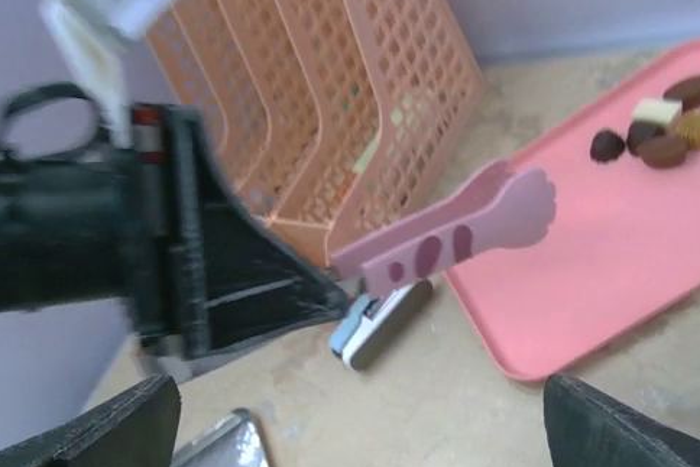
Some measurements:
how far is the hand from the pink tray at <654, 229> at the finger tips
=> 408 mm.
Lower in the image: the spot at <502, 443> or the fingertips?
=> The spot at <502, 443>.
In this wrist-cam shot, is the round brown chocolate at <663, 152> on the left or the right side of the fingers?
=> Right.
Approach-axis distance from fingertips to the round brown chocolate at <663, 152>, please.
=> 332 mm.
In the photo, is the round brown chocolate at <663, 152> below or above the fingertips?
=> Above.
